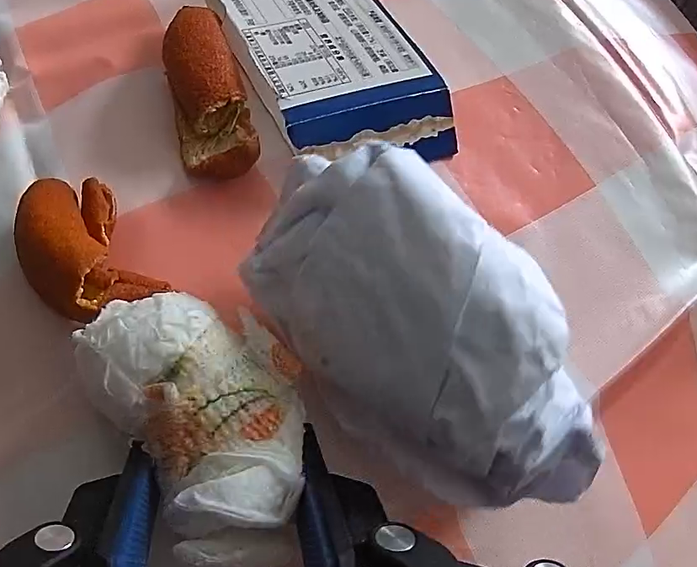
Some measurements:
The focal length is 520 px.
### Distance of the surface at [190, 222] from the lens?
14.3 cm.

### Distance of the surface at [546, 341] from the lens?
9.6 cm.

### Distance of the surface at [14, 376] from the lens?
11.5 cm.

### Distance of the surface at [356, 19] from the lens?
16.4 cm.

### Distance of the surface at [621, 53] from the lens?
21.1 cm.

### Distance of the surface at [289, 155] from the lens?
15.3 cm.

